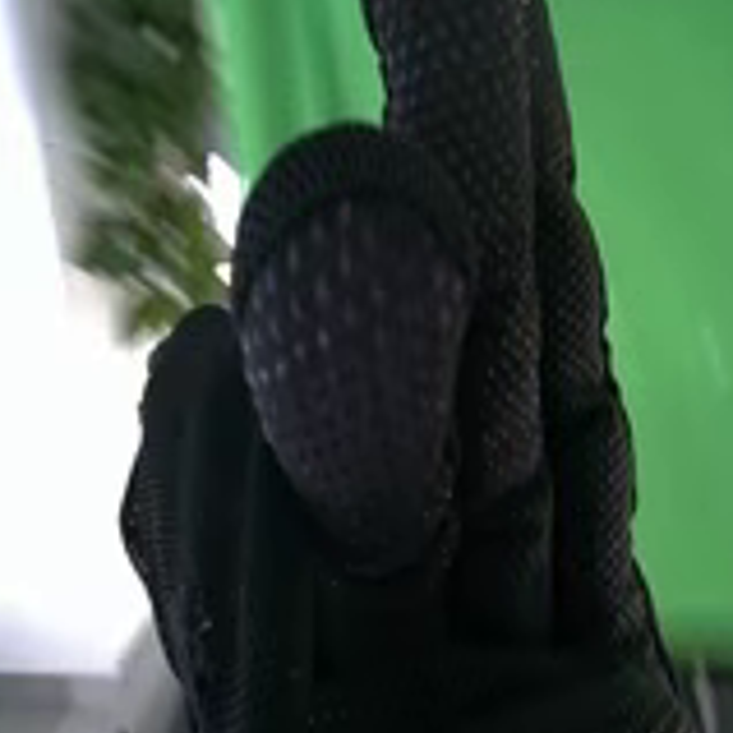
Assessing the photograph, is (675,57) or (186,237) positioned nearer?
(675,57)

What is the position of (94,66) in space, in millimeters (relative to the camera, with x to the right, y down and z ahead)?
(-1376, -864, 2826)

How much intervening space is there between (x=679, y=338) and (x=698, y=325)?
0.043 meters

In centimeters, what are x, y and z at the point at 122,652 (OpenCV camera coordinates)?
(-130.6, 87.0, 298.6)

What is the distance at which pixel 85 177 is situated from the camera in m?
2.882

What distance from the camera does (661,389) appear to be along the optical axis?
1129mm

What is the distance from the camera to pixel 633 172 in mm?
1070

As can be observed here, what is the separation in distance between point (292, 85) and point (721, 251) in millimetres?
1034

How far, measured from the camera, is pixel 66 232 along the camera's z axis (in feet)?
9.191

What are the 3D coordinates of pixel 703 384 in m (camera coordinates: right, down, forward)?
(0.772, 0.024, 1.107)

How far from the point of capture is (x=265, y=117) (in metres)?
1.336

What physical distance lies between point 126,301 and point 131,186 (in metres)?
0.346

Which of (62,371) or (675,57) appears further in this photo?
(62,371)

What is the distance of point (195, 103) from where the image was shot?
2.890 m

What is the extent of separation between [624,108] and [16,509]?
3141 millimetres

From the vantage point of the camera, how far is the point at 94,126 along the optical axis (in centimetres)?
285.4

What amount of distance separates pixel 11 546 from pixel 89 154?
1.252 m

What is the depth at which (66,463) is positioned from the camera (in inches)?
113.78

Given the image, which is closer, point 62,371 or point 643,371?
point 643,371

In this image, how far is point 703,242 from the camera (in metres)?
1.061

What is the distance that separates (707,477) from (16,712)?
3513 mm
